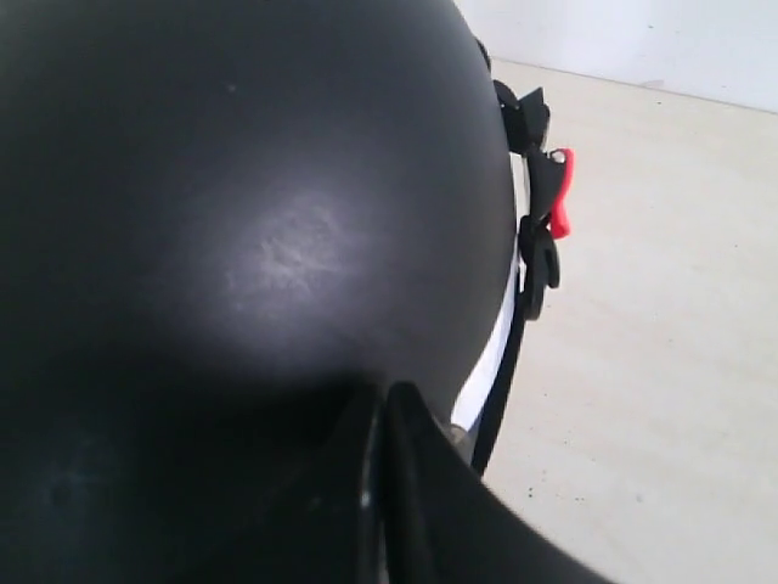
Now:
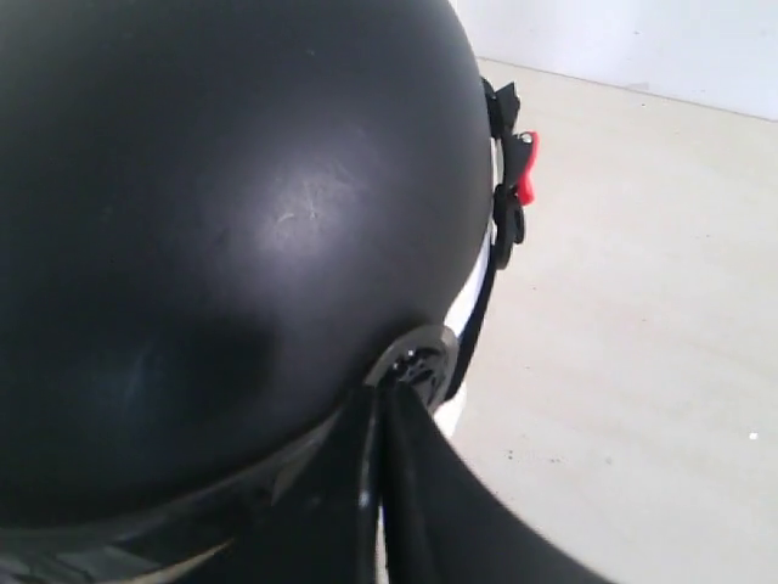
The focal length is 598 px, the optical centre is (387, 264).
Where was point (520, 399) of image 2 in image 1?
[539, 430]
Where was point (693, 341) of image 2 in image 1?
[725, 363]
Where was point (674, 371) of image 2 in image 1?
[705, 397]
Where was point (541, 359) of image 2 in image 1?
[560, 385]
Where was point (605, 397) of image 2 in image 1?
[632, 426]
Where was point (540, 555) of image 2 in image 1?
on the gripper
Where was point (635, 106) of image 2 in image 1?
[651, 105]
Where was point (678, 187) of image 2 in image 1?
[702, 193]
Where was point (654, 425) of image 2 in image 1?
[686, 457]
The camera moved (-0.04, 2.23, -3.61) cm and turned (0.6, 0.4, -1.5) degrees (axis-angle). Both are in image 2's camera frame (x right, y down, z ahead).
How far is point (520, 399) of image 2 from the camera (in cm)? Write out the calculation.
In image 1: (539, 430)
Lens distortion: small
Corrected for the turn = (539, 430) rotated by (-0.6, -0.4, 1.5) degrees = (531, 440)
Disparity in y = 440 - 399 = 41 px
Pixels from centre = 440 - 264 = 176 px
Depth = (focal length × move down - pixels from centre × move ahead) / disparity = (598 × 2.23 - 176 × (-3.61)) / 41 = (1333.54 - (-635.36)) / 41 = 1968.9 / 41 = 48.0 cm
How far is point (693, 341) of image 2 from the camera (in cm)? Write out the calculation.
In image 1: (725, 363)
Lens distortion: small
Corrected for the turn = (725, 363) rotated by (-0.6, -0.4, 1.5) degrees = (717, 378)
Disparity in y = 378 - 341 = 37 px
Pixels from centre = 378 - 264 = 114 px
Depth = (focal length × move down - pixels from centre × move ahead) / disparity = (598 × 2.23 - 114 × (-3.61)) / 37 = (1333.54 - (-411.54)) / 37 = 1745.08 / 37 = 47.2 cm
